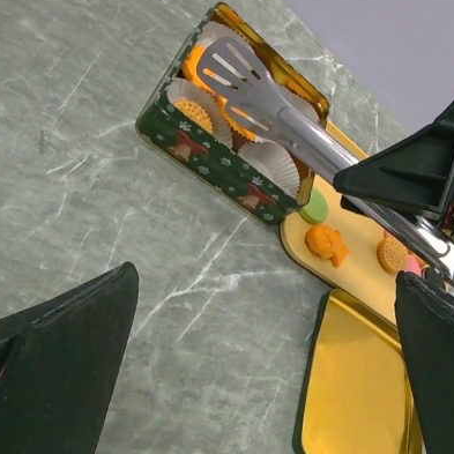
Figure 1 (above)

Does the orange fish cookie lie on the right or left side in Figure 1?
Right

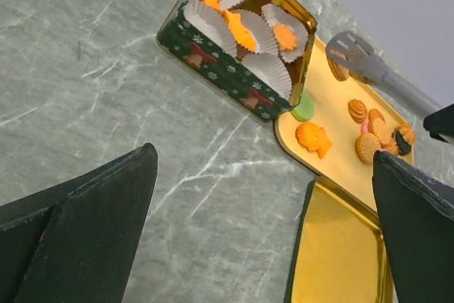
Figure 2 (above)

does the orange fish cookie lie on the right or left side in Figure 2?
Right

